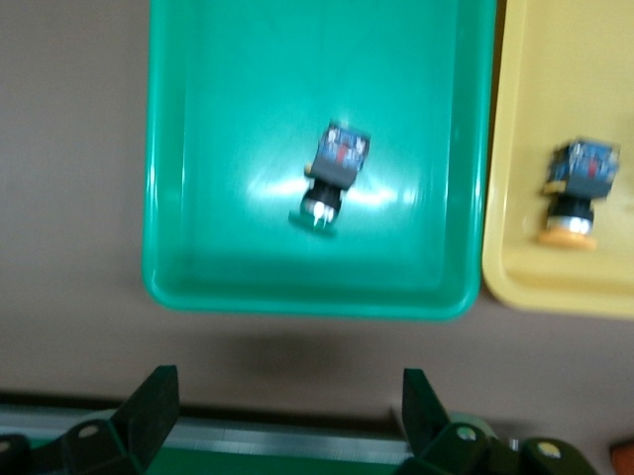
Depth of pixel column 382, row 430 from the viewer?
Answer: 31.2 centimetres
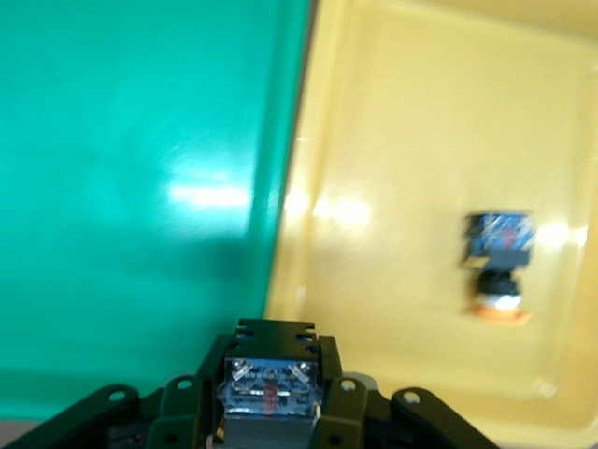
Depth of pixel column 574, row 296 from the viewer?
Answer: 28.7 centimetres
